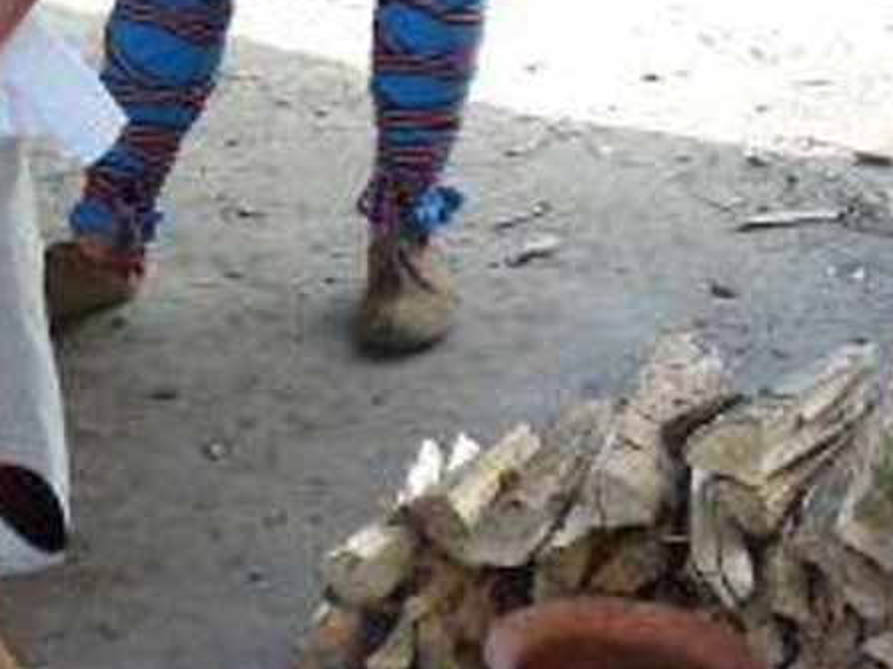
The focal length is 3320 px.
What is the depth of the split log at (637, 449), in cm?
411.3
